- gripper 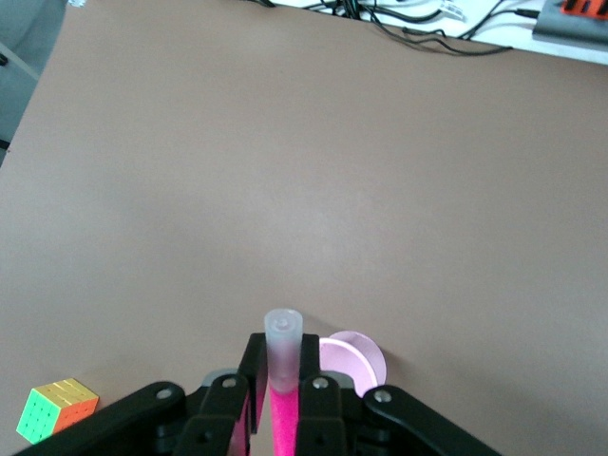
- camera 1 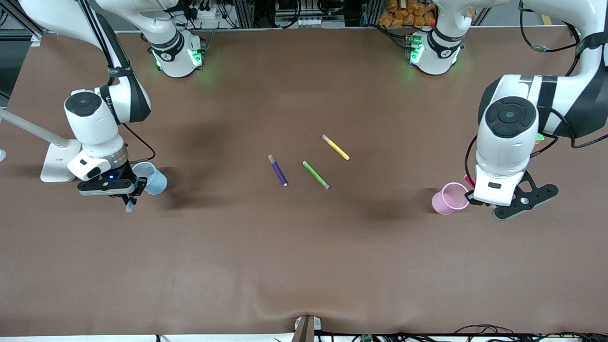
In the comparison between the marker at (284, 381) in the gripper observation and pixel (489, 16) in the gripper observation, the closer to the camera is the marker at (284, 381) in the gripper observation.
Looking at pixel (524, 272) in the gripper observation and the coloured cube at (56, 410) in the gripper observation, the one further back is the coloured cube at (56, 410) in the gripper observation.
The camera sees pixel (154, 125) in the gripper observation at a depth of 56.1 cm.
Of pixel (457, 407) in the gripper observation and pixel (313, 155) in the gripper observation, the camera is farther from pixel (313, 155) in the gripper observation.
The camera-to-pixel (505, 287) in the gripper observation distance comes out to 38.2 cm.
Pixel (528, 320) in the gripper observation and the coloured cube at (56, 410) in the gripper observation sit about 57.5 cm from each other.
